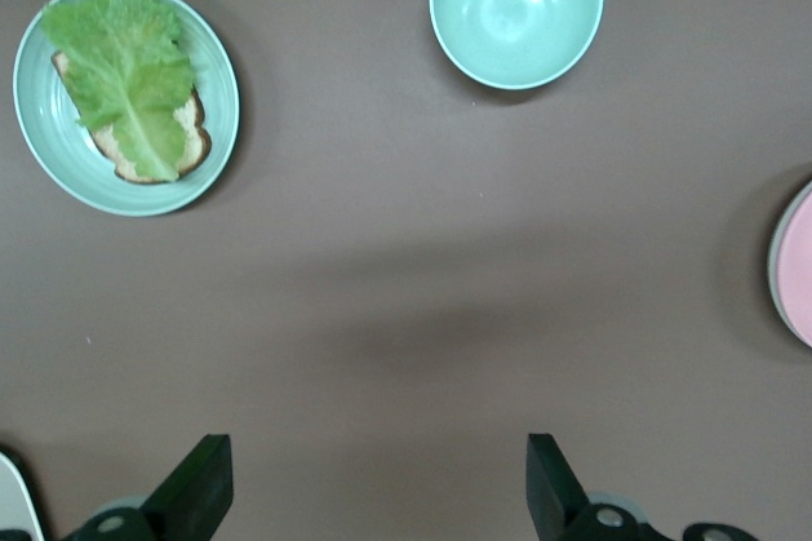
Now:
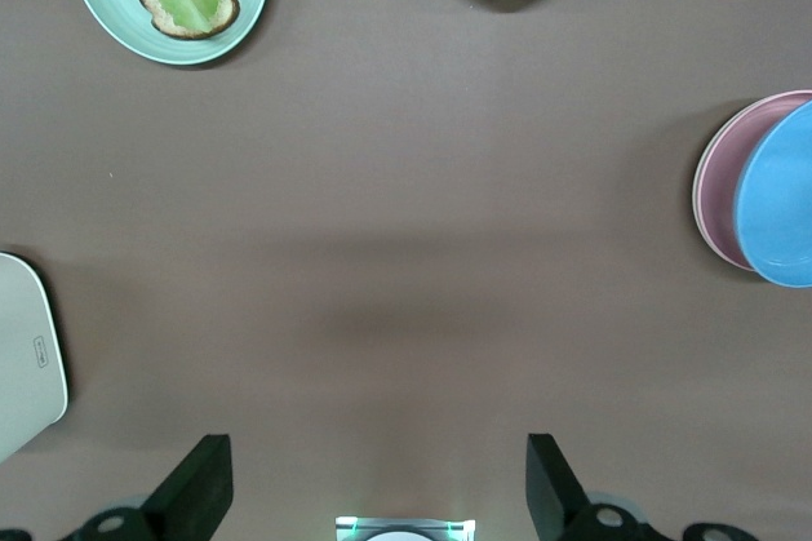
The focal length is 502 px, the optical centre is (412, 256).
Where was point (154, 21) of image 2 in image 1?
[117, 170]
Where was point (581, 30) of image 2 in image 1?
[605, 112]
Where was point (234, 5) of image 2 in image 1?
[204, 141]
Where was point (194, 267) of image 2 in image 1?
[192, 432]
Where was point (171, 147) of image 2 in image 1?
[151, 302]
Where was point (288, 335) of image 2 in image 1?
[309, 495]
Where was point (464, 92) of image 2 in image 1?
[478, 199]
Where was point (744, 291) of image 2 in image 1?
out of view
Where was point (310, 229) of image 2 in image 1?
[320, 374]
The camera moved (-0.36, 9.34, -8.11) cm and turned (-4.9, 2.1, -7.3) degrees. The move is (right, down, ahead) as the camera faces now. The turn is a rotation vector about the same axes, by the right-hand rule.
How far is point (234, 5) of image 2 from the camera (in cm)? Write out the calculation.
In image 1: (204, 141)
Lens distortion: small
Corrected for the turn = (204, 141) rotated by (4.9, -2.1, 7.3) degrees = (196, 65)
Disparity in y = 65 − 5 = 60 px
Pixels from centre = 65 − 256 = -191 px
Depth = (focal length × move down − pixels from centre × move ahead) ÷ disparity = (502 × 9.34 − (-191) × (-8.11)) ÷ 60 = (4688.68 − 1549.01) ÷ 60 = 3139.67 ÷ 60 = 52.3 cm
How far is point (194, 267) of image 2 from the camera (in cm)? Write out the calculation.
In image 1: (192, 432)
Lens distortion: small
Corrected for the turn = (192, 432) rotated by (4.9, -2.1, 7.3) degrees = (157, 358)
Disparity in y = 358 − 267 = 91 px
Pixels from centre = 358 − 256 = 102 px
Depth = (focal length × move down − pixels from centre × move ahead) ÷ disparity = (502 × 9.34 − 102 × (-8.11)) ÷ 91 = (4688.68 − (-827.22)) ÷ 91 = 5515.9 ÷ 91 = 60.6 cm
